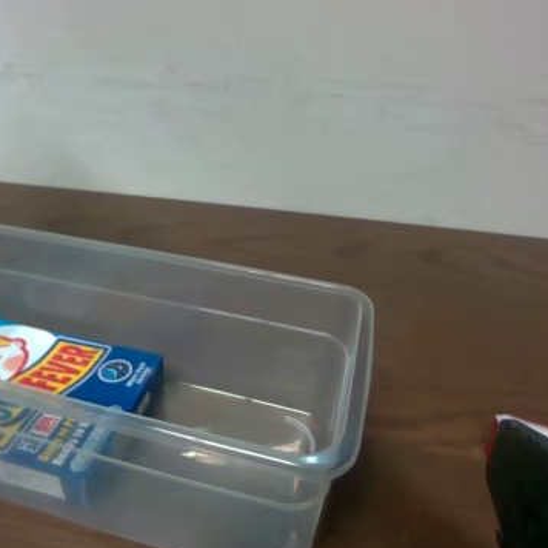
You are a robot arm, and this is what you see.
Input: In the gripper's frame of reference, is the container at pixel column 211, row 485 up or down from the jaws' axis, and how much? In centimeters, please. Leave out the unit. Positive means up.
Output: -9.1
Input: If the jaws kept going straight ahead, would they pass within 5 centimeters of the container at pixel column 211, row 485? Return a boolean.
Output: false
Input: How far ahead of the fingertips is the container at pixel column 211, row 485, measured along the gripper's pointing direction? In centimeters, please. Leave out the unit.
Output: 7.7
